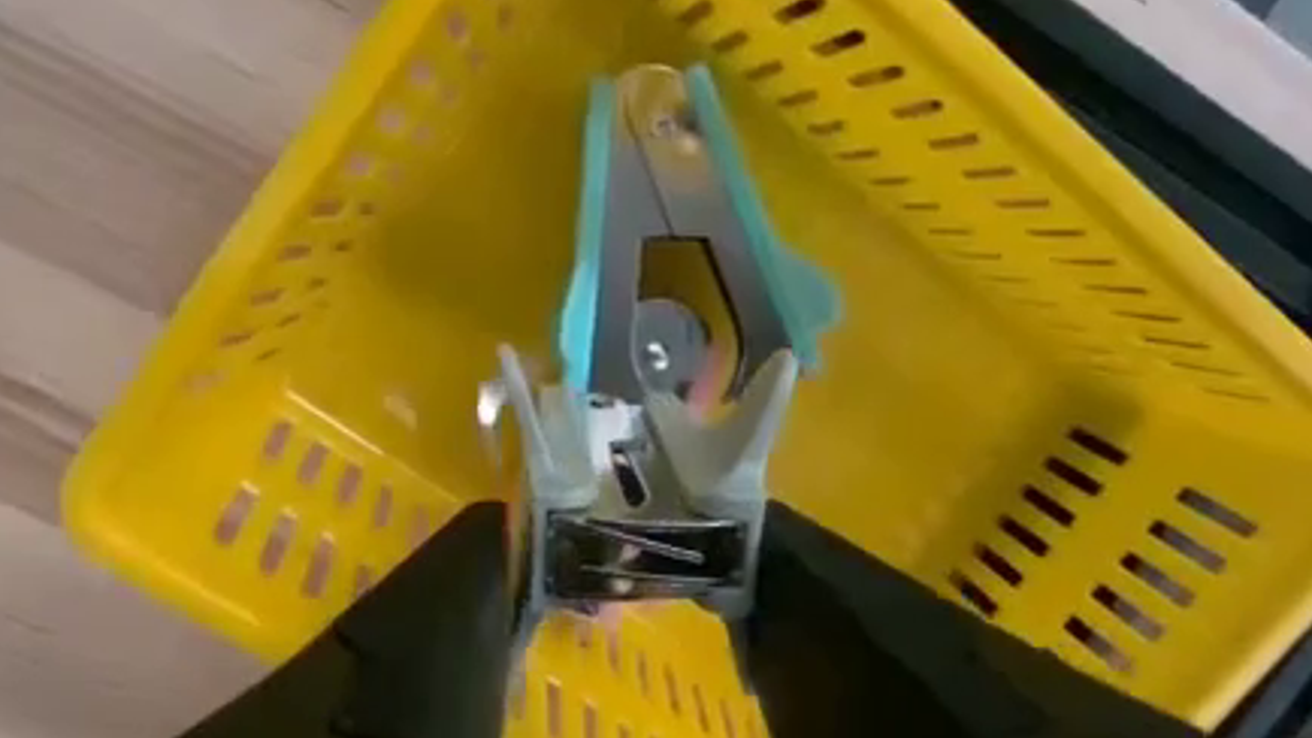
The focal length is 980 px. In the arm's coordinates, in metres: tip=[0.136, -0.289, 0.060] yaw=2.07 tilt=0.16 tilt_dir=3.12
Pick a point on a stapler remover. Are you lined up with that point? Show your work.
Stapler remover: at (624, 527)
Spot straight below the gripper: (638, 537)
Error right in the image ~ -0.004 m
Error up in the image ~ 0.007 m
Image right, in the arm's axes = (cos(yaw), sin(yaw)) = (cos(2.07), sin(2.07)) = (-0.479, 0.878)
Image up, in the arm's axes = (-sin(yaw), cos(yaw)) = (-0.878, -0.479)
Move = error right * image right + error up * image up = -0.004 * (-0.479, 0.878) + 0.007 * (-0.878, -0.479) = (-0.004, -0.007) m
New position = tip + move = (0.136, -0.289) + (-0.004, -0.007) = (0.132, -0.296) m
Length of the move = sqrt((-0.004)**2 + (-0.007)**2) = 0.008 m
Lined up (within 0.02 m)? 0.008 < 0.02, so yes
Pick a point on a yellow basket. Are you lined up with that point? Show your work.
Yellow basket: at (346, 340)
Spot straight below the gripper: (638, 537)
Error right in the image ~ -0.040 m
Error up in the image ~ 0.009 m
Image right, in the arm's axes = (cos(yaw), sin(yaw)) = (cos(2.07), sin(2.07)) = (-0.479, 0.878)
Image up, in the arm's axes = (-sin(yaw), cos(yaw)) = (-0.878, -0.479)
Move = error right * image right + error up * image up = -0.040 * (-0.479, 0.878) + 0.009 * (-0.878, -0.479) = (0.011, -0.039) m
New position = tip + move = (0.136, -0.289) + (0.011, -0.039) = (0.147, -0.328) m
Length of the move = sqrt(0.011**2 + (-0.039)**2) = 0.041 m
Lined up (within 0.02 m)? 0.041 >= 0.02, so no
